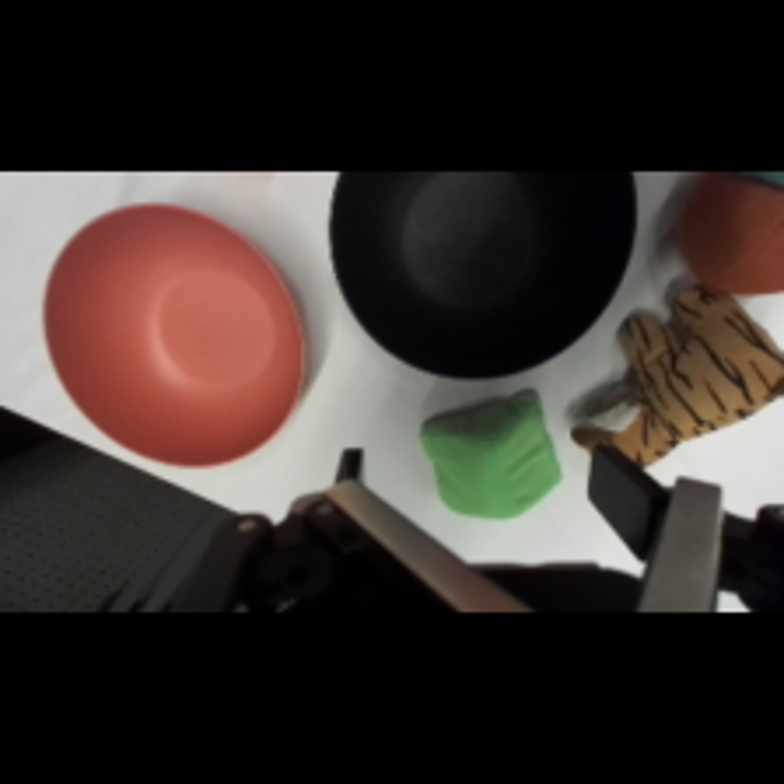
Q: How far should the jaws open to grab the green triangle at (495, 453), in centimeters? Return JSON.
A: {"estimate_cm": 9.4}
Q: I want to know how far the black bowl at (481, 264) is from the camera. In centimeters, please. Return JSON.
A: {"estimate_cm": 30.6}
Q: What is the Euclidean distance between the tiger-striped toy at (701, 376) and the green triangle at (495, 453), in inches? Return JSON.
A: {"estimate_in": 5.4}
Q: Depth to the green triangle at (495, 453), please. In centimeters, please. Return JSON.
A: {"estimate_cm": 30.3}
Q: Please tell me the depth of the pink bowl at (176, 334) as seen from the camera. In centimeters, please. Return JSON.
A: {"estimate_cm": 33.5}
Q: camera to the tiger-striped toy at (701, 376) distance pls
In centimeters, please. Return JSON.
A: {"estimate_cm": 26.3}
